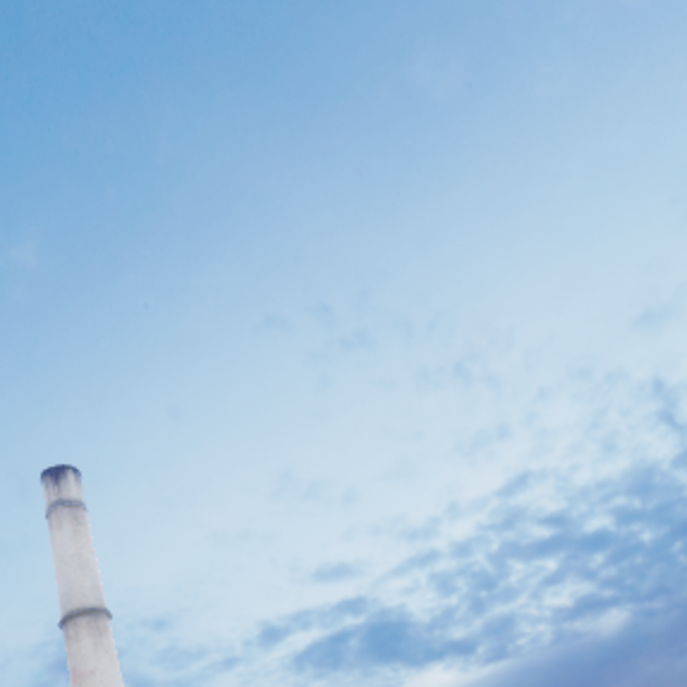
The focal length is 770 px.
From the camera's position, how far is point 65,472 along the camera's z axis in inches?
1574

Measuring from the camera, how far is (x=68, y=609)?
34918 millimetres

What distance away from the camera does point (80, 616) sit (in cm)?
3456

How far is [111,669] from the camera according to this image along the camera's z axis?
3325cm

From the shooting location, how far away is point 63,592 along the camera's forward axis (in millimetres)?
35556

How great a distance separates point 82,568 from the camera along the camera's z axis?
36.3 m

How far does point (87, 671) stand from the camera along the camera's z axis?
1290 inches
